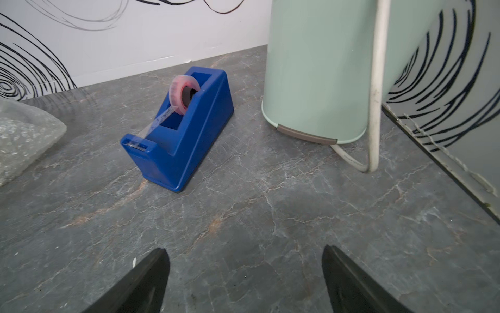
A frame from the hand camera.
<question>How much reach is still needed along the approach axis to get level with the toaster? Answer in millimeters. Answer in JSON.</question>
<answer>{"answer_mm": 110}</answer>
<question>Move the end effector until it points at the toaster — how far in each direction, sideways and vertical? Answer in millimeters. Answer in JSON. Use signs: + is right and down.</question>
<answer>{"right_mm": 65, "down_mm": -82}</answer>
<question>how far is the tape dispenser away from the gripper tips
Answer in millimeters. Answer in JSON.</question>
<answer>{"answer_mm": 151}</answer>
